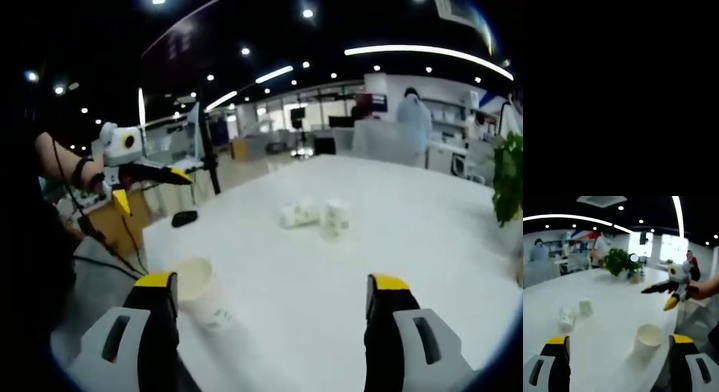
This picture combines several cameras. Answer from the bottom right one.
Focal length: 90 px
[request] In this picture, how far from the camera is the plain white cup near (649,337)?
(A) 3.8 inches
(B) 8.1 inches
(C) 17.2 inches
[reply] B
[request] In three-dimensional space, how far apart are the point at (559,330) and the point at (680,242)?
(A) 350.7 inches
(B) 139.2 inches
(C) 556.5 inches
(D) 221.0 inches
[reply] D
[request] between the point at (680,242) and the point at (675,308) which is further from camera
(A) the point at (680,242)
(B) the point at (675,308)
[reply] A
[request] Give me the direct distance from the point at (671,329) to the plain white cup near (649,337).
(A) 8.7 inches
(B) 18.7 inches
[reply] A
